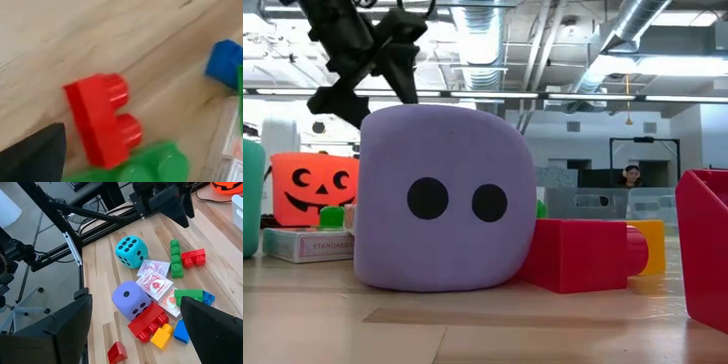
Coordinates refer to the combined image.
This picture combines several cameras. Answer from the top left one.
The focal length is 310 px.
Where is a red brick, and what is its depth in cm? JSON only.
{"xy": [103, 117], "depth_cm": 20.9}
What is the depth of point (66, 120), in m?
0.232
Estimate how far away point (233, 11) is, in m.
0.301
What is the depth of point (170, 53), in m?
0.270
